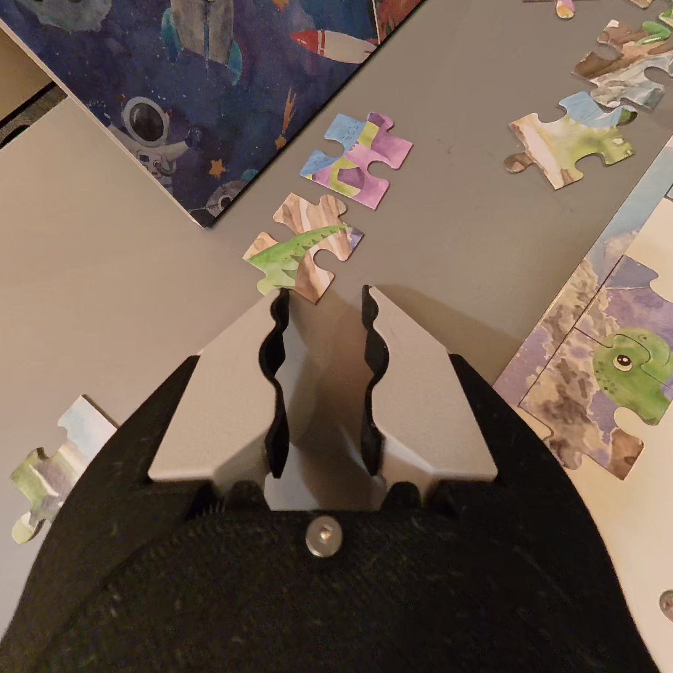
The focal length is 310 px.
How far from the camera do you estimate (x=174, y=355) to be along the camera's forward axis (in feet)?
0.49

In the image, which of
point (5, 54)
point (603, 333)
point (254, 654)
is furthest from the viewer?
point (5, 54)

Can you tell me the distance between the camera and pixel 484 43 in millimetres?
176

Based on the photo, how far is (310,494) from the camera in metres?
0.14

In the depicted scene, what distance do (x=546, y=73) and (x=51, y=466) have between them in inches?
12.92

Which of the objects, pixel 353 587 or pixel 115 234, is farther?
pixel 115 234

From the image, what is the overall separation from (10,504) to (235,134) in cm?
20.1

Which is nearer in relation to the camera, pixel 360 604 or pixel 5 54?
pixel 360 604

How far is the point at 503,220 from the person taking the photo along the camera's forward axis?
15.6cm

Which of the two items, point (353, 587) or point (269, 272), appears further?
point (269, 272)

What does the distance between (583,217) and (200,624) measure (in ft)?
0.68

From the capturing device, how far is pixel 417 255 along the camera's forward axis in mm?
156

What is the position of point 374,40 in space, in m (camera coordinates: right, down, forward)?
(0.022, -0.171, 0.171)

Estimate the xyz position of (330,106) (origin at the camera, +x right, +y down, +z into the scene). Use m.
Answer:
(-0.003, -0.134, 0.173)

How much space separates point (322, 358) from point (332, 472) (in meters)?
0.05

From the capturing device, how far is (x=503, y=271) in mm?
152

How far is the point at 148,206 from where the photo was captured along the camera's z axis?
16.6 cm

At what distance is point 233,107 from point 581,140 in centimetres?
17.9

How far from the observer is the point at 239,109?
13.8 centimetres

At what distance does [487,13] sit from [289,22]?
131 mm

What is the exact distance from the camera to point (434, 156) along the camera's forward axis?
16.5cm

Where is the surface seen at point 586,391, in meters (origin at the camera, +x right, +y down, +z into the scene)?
(0.111, 0.024, 0.140)

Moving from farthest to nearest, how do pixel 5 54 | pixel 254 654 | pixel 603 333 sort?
pixel 5 54 → pixel 603 333 → pixel 254 654
